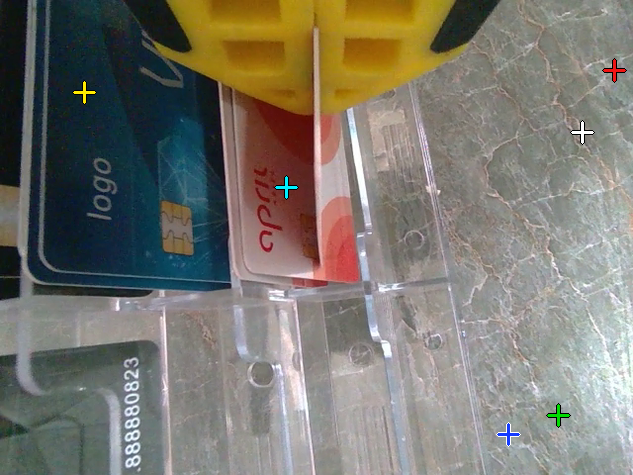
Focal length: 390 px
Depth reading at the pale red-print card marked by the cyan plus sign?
About 0.091 m
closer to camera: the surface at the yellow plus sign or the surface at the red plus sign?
The surface at the yellow plus sign
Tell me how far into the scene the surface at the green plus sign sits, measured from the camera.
About 0.126 m
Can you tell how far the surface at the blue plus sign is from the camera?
About 0.127 m
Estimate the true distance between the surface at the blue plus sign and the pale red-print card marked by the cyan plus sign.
About 0.111 m
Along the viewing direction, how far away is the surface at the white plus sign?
About 0.143 m
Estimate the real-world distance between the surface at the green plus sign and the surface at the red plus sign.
About 0.128 m
